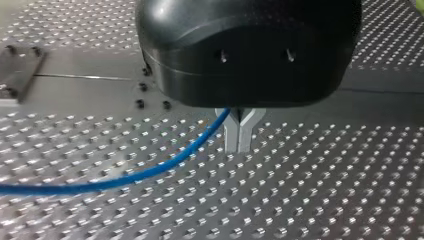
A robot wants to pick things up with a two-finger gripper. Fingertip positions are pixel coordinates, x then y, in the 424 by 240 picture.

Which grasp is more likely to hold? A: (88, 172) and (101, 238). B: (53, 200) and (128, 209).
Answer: A

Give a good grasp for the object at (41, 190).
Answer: [[123, 221], [127, 172]]

